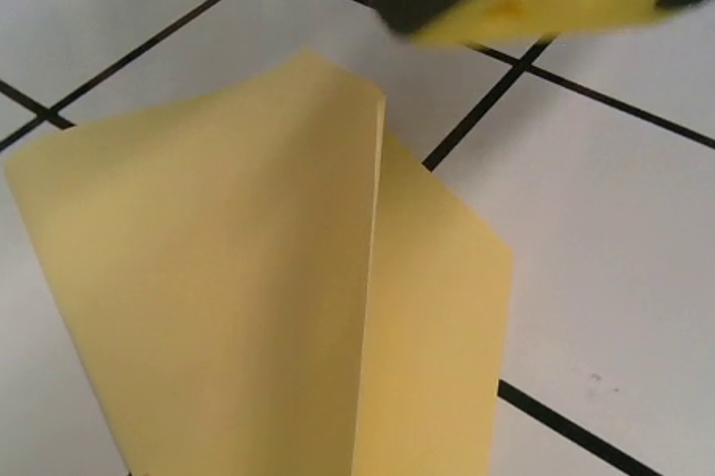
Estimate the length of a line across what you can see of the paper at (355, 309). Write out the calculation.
Physical size ≈ 9.8 cm
Opposite edges: (102, 407), (507, 251)
Size in the image = √((507 − 102)² + (407 − 251)²) = 434 px
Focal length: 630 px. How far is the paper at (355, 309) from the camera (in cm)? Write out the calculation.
Distance = focal length × physical size / size in the image = 630 × 9.8 / 434 = 14.2 cm
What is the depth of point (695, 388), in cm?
13.1
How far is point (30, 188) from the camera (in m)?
0.163
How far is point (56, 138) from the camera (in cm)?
17.3
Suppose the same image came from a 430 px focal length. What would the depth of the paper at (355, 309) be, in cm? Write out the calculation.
Distance = focal length × physical size / size in the image = 430 × 9.8 / 434 = 9.7 cm
